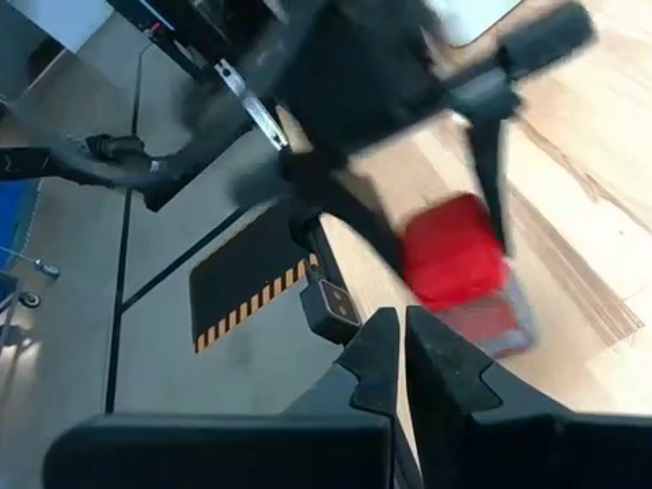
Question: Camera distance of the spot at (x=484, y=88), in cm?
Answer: 19.3 centimeters

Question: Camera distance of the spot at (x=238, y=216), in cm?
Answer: 224.5 centimeters

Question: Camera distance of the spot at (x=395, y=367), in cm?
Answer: 7.2 centimeters

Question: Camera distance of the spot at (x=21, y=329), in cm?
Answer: 324.8 centimeters

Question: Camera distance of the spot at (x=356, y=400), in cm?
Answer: 6.1 centimeters

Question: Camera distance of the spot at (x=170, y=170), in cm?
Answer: 76.8 centimeters

